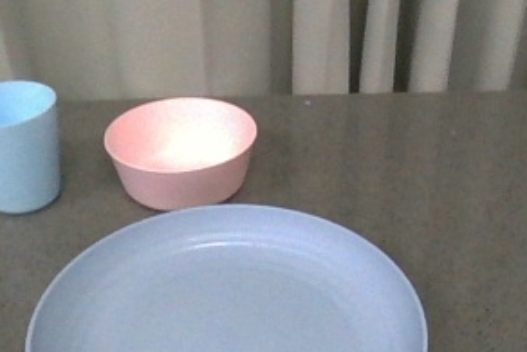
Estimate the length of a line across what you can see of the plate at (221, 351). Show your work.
Real size ≈ 21.6 cm
Edges: (26, 350), (425, 350)
Size in pixels = 425 - 26 = 399 px
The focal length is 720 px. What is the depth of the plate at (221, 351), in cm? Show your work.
Distance from the camera = focal length · real size / size in pixels = 720 · 21.6 / 399 = 39.0 cm
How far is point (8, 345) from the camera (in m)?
0.433
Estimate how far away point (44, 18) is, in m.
0.700
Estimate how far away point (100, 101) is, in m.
0.737
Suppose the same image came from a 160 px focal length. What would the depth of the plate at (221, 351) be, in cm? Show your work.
Distance from the camera = focal length · real size / size in pixels = 160 · 21.6 / 399 = 8.7 cm
